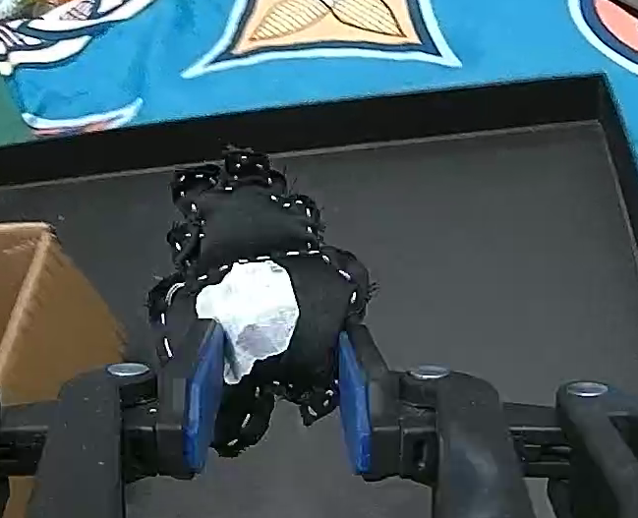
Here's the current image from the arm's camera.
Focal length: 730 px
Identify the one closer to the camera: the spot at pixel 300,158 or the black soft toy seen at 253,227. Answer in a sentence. Of the spot at pixel 300,158 and the black soft toy seen at 253,227, the one in front from the camera's view is the black soft toy seen at 253,227.
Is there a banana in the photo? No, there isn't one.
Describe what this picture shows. A gripper with blue pads is positioned around a black stitched fabric object with a white patch, with part of a cardboard box to the left.
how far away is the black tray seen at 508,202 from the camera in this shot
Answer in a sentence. From the viewpoint of this photo, the black tray seen at 508,202 is 361 millimetres away.
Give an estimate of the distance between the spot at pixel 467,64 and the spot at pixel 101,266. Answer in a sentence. The 3D distance between the spot at pixel 467,64 and the spot at pixel 101,266 comes to 252 millimetres.
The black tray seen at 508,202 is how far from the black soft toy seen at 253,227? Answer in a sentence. A straight line from the black soft toy seen at 253,227 to the black tray seen at 508,202 would be 235 millimetres long.
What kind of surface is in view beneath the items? They are on a flat, dark surface with a raised black edge, with a colourful patterned cloth beyond it.
